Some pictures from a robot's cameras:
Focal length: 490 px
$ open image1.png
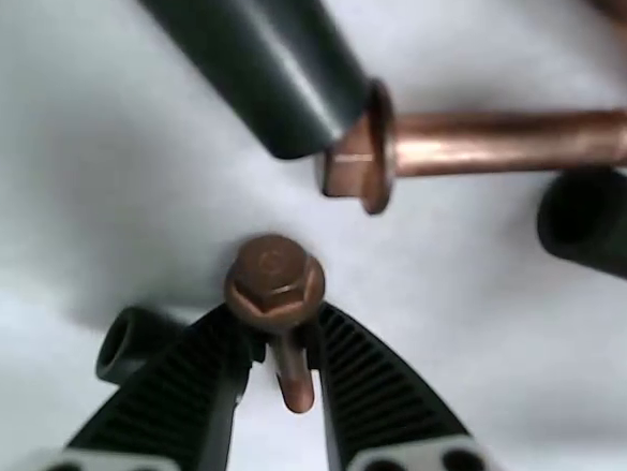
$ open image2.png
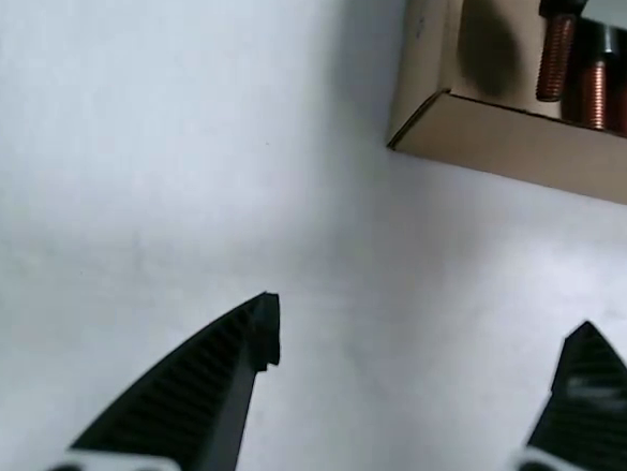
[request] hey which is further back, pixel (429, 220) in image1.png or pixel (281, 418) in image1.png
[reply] pixel (281, 418) in image1.png
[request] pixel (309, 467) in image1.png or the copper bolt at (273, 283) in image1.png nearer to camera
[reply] the copper bolt at (273, 283) in image1.png
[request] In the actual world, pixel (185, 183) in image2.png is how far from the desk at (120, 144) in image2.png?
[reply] roughly 0.026 meters
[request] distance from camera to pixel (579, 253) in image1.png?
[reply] roughly 0.092 meters
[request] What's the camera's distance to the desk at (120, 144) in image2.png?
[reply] roughly 0.169 meters
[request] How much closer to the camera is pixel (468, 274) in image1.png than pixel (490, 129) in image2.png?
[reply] 0.053 meters
